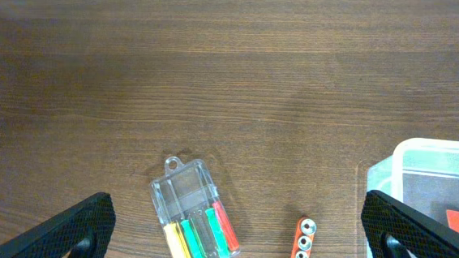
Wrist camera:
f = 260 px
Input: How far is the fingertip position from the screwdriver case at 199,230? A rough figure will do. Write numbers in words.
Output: twenty-three centimetres
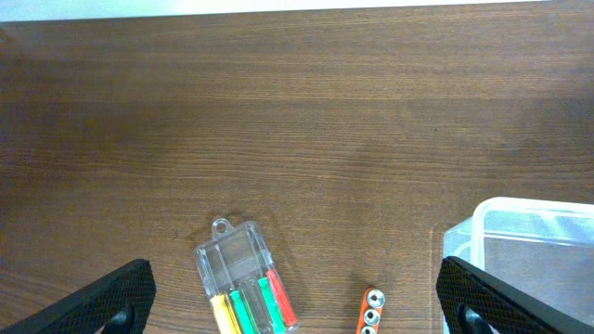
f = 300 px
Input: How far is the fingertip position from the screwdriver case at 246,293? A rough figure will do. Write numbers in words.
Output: twenty-three centimetres
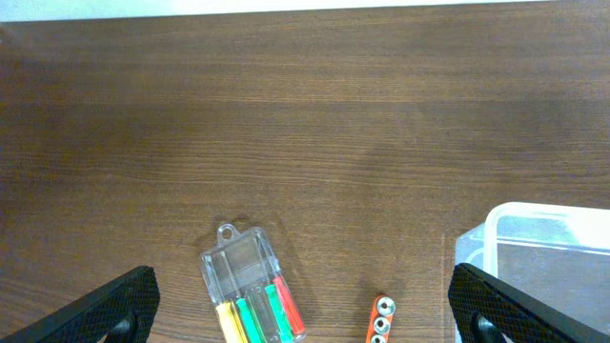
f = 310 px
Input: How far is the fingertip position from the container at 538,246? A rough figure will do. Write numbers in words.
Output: thirty-one centimetres
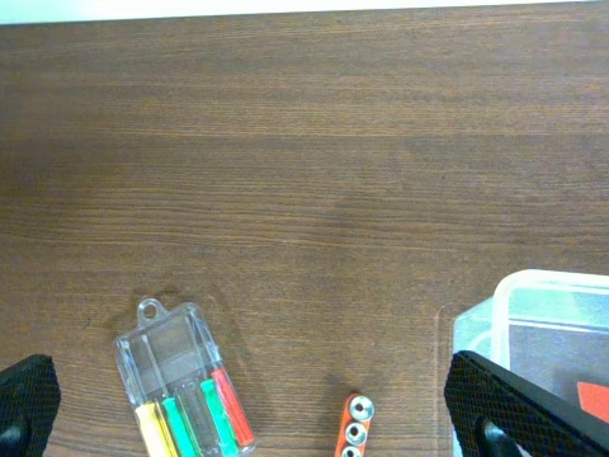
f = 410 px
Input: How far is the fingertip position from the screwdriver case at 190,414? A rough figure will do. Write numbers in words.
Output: twenty-three centimetres
